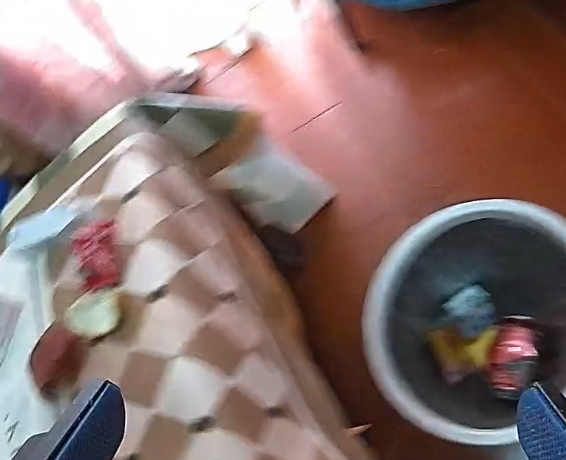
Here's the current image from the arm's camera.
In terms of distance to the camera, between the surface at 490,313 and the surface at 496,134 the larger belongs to the surface at 496,134.
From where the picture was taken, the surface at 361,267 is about 31.4 inches away.
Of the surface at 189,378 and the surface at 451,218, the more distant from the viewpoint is the surface at 451,218.
